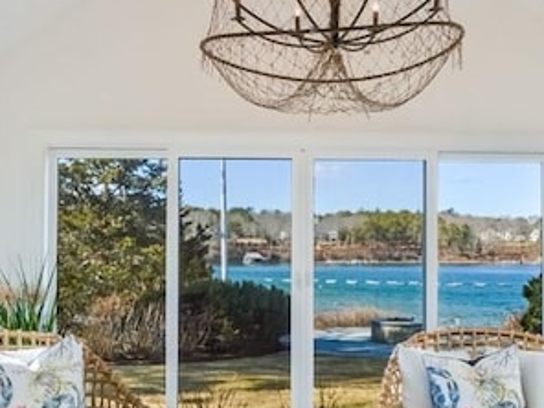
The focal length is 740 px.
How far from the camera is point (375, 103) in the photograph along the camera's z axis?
296cm

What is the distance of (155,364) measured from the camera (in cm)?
466

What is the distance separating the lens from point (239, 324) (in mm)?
4686

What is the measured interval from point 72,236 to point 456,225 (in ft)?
8.08

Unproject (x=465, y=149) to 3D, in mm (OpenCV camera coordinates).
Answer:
(1221, -338, 4737)

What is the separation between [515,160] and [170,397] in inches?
106

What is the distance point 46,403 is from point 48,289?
5.70 feet

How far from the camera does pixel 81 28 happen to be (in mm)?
4646

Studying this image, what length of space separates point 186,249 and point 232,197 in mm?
440

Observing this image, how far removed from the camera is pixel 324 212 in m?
4.74

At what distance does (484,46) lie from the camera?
4768mm

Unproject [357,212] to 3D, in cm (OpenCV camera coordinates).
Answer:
(54, 6, 475)

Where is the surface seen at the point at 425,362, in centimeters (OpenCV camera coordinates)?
(65, 68, 314)

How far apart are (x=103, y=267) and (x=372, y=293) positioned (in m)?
1.72

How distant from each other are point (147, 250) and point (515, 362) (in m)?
2.42

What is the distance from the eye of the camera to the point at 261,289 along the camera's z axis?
471 centimetres

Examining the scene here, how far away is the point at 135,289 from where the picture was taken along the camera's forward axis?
467 cm

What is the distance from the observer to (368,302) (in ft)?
15.6
